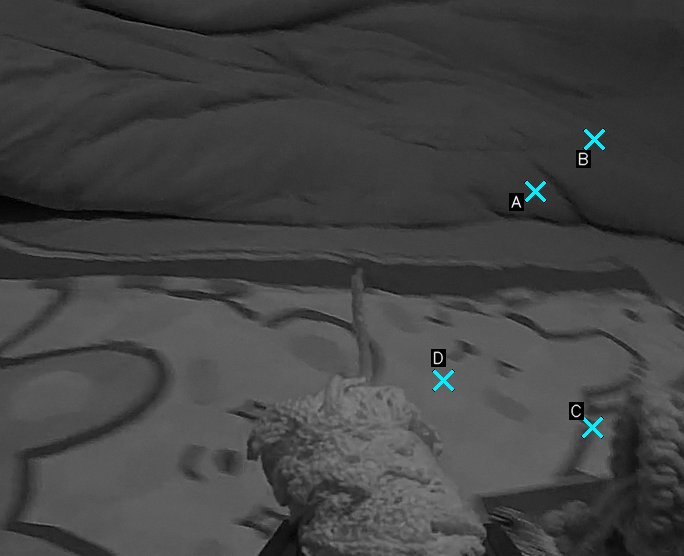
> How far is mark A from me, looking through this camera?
0.910 m.
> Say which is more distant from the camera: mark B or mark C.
Mark B.
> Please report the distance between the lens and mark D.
0.560 m.
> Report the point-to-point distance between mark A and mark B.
0.175 m.
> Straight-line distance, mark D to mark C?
0.141 m.
